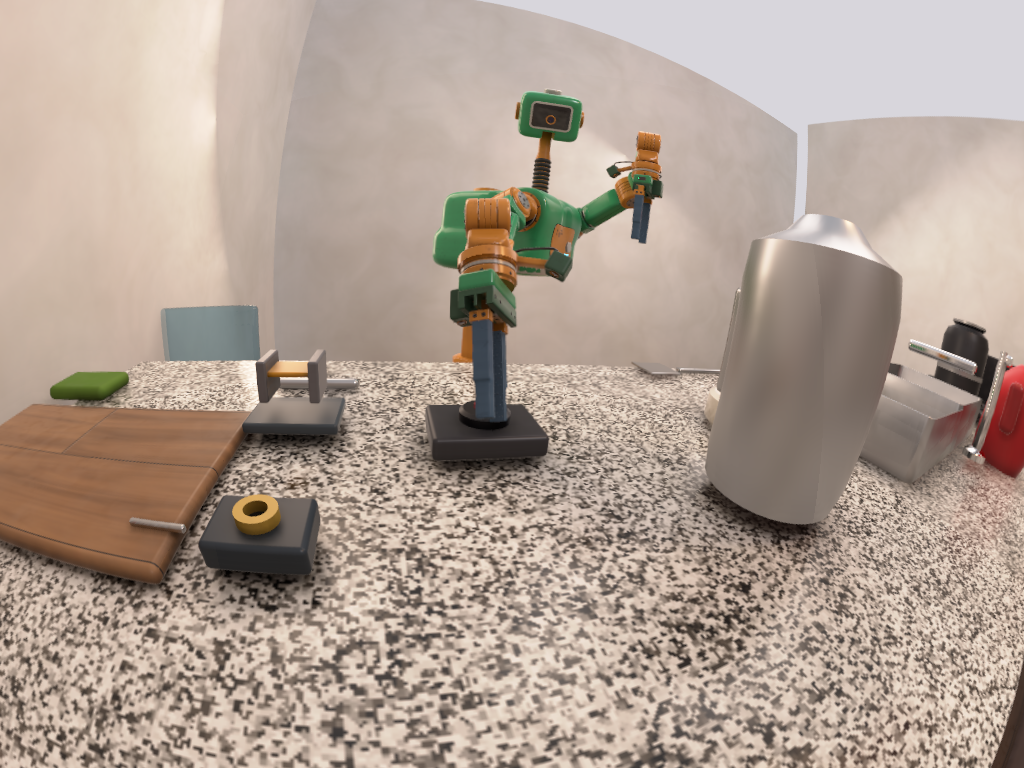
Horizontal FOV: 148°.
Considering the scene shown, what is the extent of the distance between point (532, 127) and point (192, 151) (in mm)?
1056

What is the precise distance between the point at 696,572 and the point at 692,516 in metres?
0.087

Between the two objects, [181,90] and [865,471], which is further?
[181,90]

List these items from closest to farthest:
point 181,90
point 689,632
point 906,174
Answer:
1. point 689,632
2. point 181,90
3. point 906,174

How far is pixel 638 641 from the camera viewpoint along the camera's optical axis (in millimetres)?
216

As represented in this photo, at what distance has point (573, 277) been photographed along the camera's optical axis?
266.2 centimetres

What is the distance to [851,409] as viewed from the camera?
0.264 metres

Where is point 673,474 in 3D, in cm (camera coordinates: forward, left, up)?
(44.2, -19.4, -10.9)

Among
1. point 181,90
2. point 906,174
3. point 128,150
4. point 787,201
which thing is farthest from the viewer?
point 787,201

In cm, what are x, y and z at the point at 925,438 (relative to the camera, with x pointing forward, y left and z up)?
(38.6, -66.6, -8.8)

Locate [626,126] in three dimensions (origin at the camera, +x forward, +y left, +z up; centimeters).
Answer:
(238.0, -82.9, 186.5)

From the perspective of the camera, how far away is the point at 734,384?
356 millimetres

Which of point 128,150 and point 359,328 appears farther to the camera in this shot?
point 359,328

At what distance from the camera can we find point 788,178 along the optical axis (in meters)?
2.899

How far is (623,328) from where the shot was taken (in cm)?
290.3

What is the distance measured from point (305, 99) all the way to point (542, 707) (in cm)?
283.0

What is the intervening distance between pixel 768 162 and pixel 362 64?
11.444 ft

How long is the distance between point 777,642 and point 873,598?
140mm

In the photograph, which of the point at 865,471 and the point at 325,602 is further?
the point at 865,471

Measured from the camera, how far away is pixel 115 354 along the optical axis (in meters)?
0.608

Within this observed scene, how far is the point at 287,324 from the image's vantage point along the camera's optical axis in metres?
2.229

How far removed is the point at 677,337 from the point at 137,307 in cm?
334.4

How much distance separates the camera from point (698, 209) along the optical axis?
2749mm
